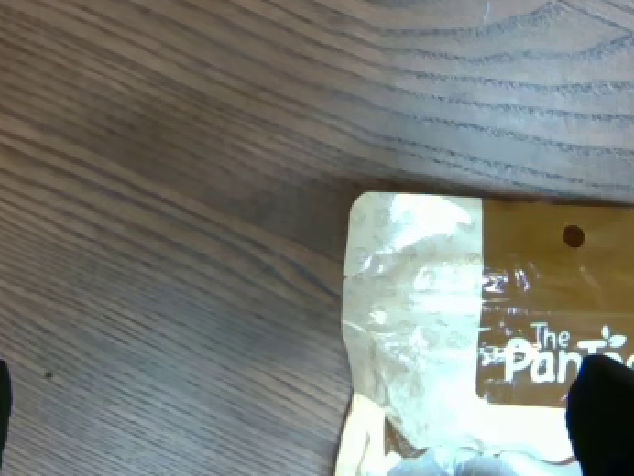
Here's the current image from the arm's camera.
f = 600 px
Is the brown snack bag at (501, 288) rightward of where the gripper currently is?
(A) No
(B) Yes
B
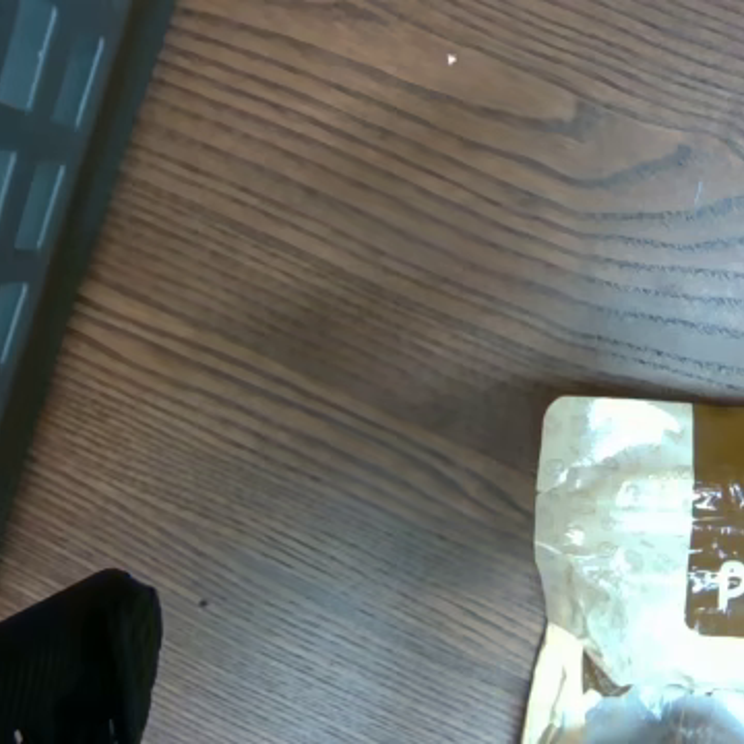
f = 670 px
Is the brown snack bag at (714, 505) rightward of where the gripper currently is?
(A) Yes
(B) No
A
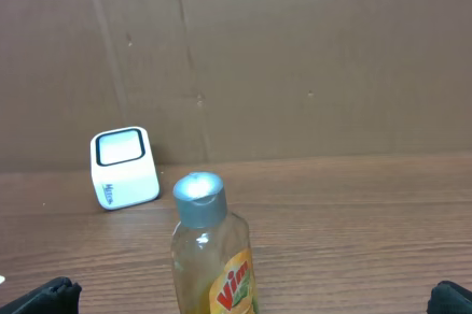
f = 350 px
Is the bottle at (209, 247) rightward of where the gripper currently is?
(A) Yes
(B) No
B
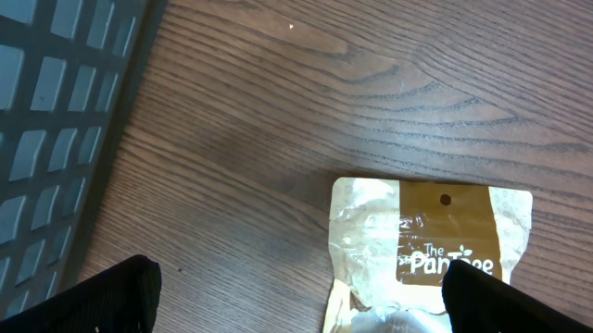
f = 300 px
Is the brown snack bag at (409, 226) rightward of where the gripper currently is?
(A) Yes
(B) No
A
